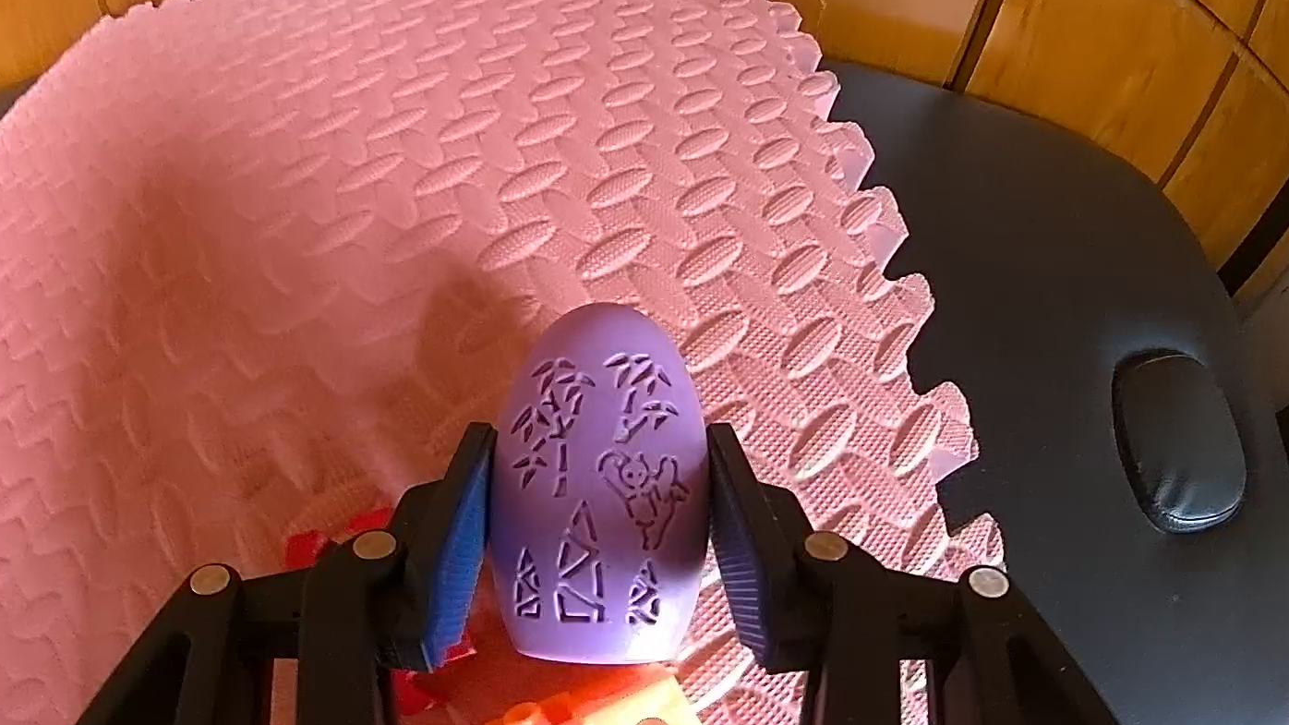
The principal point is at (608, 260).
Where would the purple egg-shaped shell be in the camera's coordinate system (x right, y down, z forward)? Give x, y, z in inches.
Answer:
(0.0, 1.3, 3.9)
